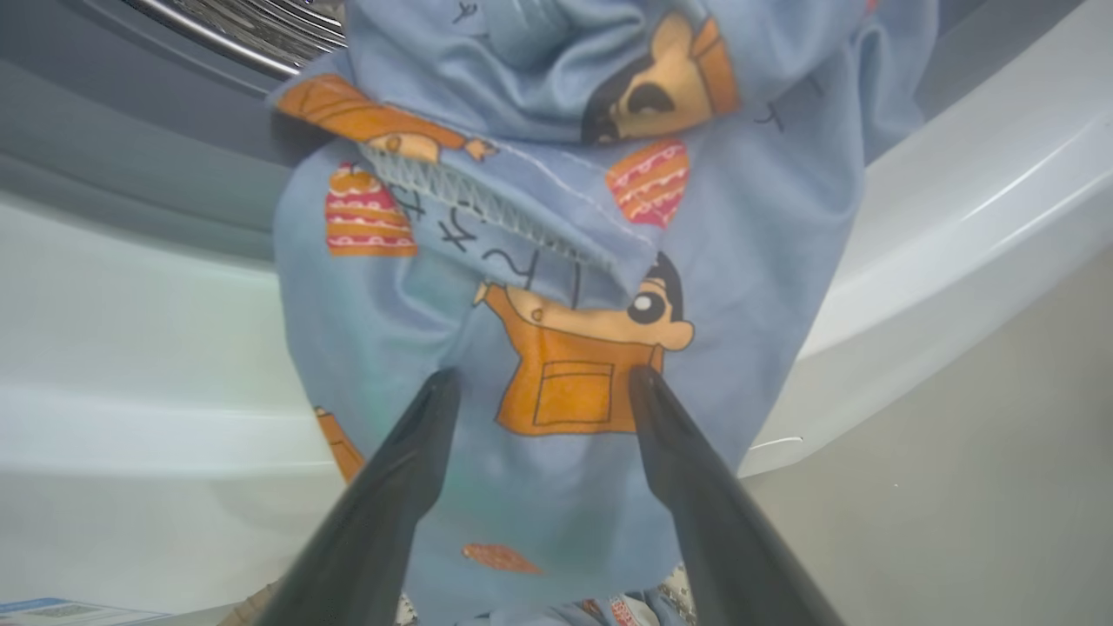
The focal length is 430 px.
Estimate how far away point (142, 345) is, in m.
0.106
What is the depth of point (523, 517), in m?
0.098
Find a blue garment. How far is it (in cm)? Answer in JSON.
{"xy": [562, 220], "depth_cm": 6.6}
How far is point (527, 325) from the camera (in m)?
0.084
